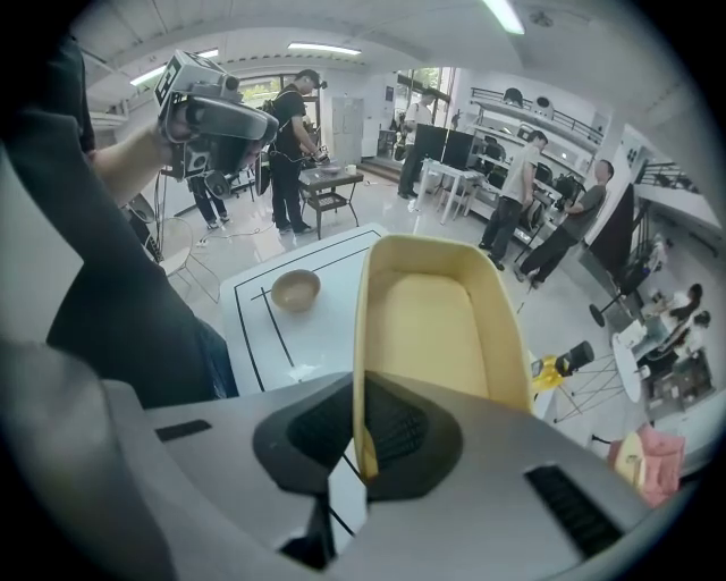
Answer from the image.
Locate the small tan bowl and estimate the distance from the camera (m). [296, 291], 0.42 m
